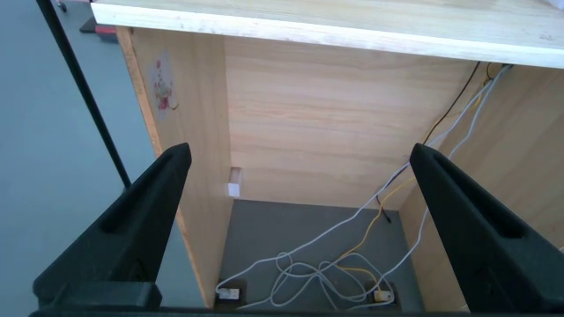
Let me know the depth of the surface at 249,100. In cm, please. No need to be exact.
92 centimetres or so.
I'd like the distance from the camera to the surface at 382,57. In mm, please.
It's about 819 millimetres away.
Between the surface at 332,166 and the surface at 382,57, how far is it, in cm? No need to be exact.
About 44 centimetres.
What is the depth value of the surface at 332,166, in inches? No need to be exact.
44 inches, roughly.
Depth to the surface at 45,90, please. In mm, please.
I'd estimate 1615 millimetres.
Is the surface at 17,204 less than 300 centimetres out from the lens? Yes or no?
yes
